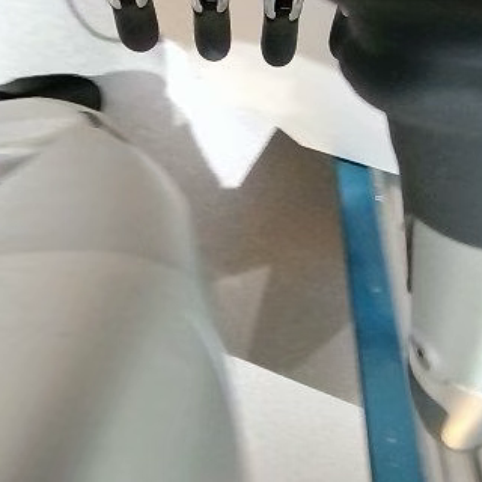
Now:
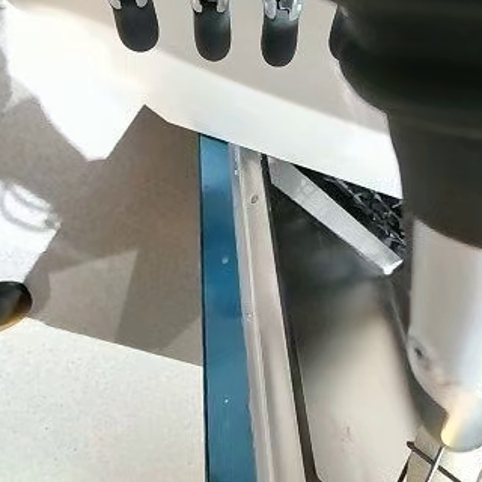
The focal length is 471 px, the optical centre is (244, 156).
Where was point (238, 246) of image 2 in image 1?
[390, 275]
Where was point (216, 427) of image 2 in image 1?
[380, 463]
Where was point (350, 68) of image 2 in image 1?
on the gripper
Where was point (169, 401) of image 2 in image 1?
[296, 425]
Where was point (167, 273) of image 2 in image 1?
[297, 295]
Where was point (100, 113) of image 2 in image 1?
[238, 138]
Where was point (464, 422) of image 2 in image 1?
on the gripper
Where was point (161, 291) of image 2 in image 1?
[291, 313]
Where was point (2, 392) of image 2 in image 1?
hidden
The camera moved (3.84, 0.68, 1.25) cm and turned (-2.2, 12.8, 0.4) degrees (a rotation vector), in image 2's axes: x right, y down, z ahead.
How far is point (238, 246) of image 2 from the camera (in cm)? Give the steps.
In image 1: (390, 275)
Lens distortion: small
Without the rotation = (390, 275) rotated by (2.2, -12.8, -0.4) degrees = (280, 251)
Shift in x = 280 - 238 = 42 px
Pixels from centre = 280 - 244 = 36 px
Depth = (focal length * move right - pixels from centre * move ahead) / shift = (471 * 3.84 - 36 * 1.25) / 42 = (1808.64 - 45) / 42 = 1763.64 / 42 = 42.0 cm
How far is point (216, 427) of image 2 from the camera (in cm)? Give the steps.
In image 1: (380, 463)
Lens distortion: small
Without the rotation = (380, 463) rotated by (2.2, -12.8, -0.4) degrees = (271, 426)
Shift in x = 271 - 216 = 55 px
Pixels from centre = 271 - 244 = 27 px
Depth = (focal length * move right - pixels from centre * move ahead) / shift = (471 * 3.84 - 27 * 1.25) / 55 = (1808.64 - 33.75) / 55 = 1774.89 / 55 = 32.3 cm
